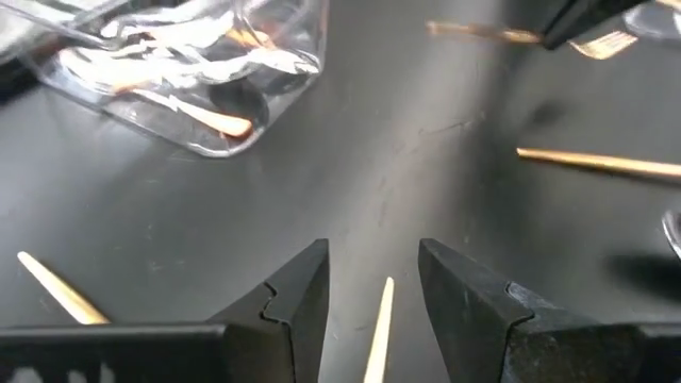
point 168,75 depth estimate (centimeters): 29
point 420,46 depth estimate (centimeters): 33
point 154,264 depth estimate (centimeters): 20
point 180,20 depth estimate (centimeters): 35
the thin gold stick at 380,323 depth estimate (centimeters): 18
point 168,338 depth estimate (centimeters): 3
